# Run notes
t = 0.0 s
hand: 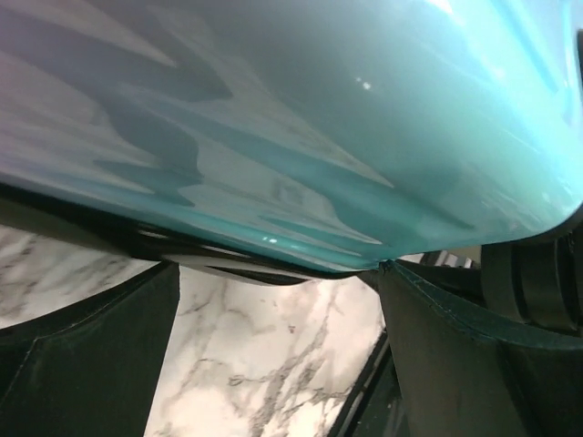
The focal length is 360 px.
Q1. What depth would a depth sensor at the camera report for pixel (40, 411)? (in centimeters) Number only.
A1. 6.9

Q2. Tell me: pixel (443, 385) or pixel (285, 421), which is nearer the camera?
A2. pixel (443, 385)

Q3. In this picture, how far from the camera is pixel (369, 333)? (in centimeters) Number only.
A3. 40.2

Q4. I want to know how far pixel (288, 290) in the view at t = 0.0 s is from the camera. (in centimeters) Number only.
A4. 32.8

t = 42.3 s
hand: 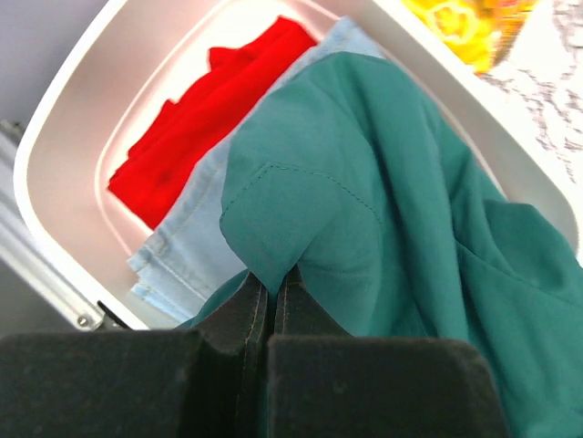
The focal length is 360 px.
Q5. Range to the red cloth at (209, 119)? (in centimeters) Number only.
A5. 27.2

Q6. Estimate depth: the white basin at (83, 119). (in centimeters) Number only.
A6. 26.4

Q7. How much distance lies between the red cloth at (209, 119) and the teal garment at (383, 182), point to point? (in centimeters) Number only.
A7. 15.8

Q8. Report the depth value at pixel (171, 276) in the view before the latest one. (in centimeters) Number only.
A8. 13.9

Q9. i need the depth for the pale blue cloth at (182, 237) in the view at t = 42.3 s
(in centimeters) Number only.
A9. 25.3

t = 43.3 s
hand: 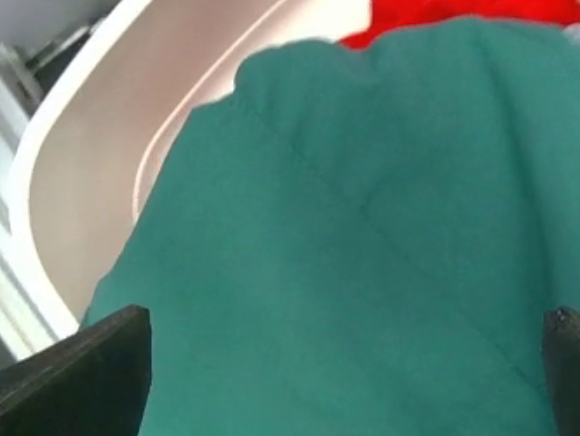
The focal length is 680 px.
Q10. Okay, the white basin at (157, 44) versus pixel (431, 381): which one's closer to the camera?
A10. pixel (431, 381)

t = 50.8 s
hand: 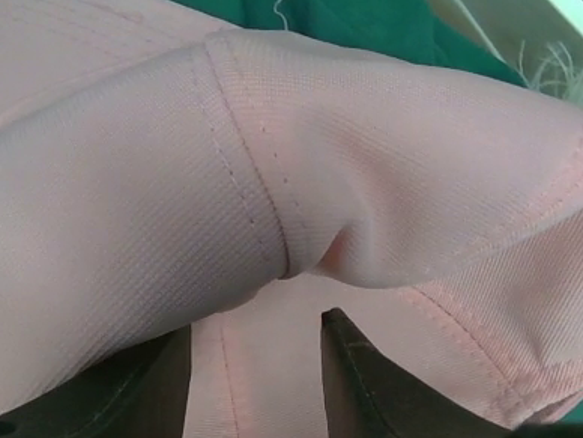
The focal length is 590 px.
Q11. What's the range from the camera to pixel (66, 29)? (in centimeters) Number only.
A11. 18.2

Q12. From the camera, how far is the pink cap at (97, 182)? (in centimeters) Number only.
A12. 10.4

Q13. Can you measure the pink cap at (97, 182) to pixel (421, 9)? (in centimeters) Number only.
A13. 12.8

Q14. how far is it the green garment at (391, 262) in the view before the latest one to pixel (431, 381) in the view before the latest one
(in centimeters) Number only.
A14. 4.3

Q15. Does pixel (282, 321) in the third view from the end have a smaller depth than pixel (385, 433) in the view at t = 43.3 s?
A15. yes

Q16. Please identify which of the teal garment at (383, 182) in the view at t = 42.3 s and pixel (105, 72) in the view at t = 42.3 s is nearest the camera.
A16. teal garment at (383, 182) in the view at t = 42.3 s

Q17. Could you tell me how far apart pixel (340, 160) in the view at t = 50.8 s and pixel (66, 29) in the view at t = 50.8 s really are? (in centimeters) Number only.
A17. 12.0

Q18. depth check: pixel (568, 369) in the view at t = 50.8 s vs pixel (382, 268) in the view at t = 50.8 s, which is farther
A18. pixel (568, 369) in the view at t = 50.8 s

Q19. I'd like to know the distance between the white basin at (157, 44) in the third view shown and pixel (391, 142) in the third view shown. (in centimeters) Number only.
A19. 11.3

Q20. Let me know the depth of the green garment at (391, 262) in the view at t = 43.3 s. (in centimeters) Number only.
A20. 23.1

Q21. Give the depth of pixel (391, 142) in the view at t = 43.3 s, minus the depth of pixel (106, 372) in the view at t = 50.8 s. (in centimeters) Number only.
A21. 13.3

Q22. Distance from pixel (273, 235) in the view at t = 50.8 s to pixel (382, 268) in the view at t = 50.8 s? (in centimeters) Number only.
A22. 2.4

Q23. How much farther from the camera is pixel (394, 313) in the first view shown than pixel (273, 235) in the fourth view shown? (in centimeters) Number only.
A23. 2.2

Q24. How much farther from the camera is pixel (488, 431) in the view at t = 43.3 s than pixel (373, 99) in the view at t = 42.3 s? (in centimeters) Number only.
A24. 4.6

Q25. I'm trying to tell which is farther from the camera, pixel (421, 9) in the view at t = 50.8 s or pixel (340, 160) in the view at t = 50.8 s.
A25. pixel (421, 9) in the view at t = 50.8 s

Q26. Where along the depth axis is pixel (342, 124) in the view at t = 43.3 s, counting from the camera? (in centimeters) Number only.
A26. 23.5

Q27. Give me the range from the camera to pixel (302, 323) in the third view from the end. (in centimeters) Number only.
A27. 8.2

